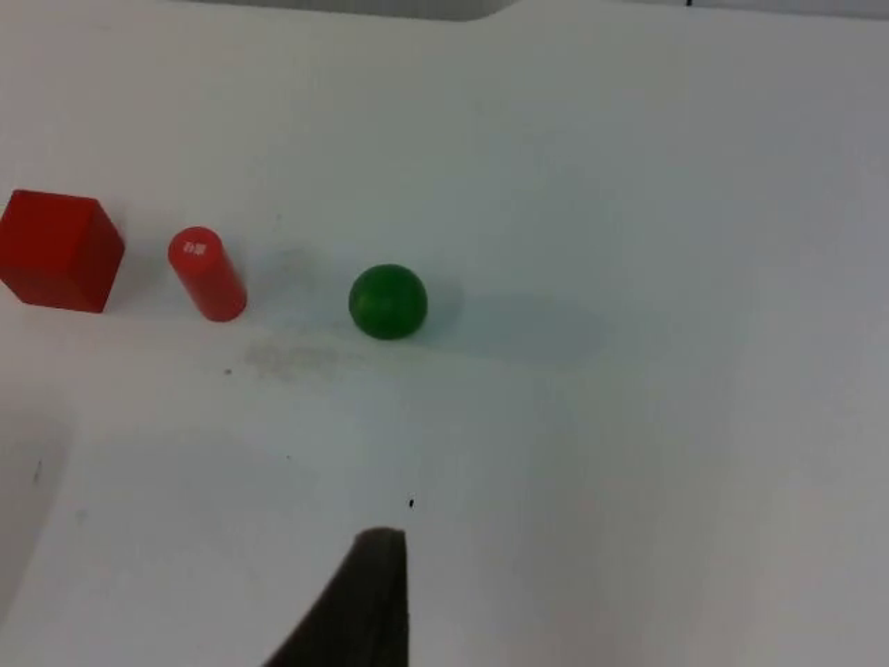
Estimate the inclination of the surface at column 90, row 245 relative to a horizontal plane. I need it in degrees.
90
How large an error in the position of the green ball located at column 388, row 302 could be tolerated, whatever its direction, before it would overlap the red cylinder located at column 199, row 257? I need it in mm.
63
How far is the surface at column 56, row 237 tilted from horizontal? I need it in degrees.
2
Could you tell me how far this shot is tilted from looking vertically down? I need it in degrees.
27
